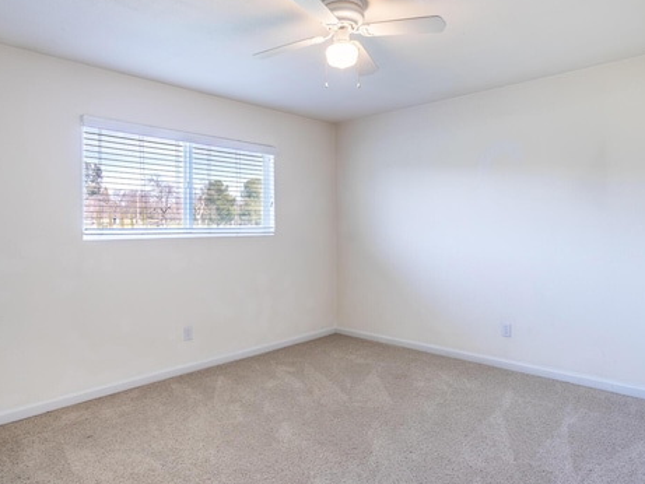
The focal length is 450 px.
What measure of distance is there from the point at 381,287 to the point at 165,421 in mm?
2519

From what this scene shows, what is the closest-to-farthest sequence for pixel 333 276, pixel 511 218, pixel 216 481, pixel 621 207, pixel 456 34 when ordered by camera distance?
pixel 216 481, pixel 456 34, pixel 621 207, pixel 511 218, pixel 333 276

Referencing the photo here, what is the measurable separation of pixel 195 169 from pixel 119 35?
1.37 m

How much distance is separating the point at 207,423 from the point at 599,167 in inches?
127

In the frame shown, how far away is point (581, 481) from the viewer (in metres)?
2.16

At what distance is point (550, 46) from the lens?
286 centimetres

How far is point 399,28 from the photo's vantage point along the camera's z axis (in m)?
2.13

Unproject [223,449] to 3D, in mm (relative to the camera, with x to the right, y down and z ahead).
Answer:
(-545, 1142, 2519)

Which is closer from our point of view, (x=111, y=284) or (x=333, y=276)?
(x=111, y=284)

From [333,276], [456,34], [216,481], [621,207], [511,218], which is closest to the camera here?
[216,481]

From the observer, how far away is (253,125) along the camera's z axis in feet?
14.0

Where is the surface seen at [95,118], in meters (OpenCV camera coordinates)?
(-1.62, -0.89, 3.24)

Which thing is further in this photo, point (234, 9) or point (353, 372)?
point (353, 372)

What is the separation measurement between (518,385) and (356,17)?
2826mm

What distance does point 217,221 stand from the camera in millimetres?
4089

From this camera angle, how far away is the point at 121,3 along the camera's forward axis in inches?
90.2

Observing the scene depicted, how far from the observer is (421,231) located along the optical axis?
434 centimetres

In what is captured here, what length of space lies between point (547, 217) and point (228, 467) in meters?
2.89

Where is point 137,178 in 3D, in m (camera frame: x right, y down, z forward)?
(-1.44, -0.50, 3.55)

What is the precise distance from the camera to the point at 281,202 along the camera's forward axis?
4.56 metres

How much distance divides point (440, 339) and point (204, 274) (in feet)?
7.34

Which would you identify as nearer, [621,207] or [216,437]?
[216,437]

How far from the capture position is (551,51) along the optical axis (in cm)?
293
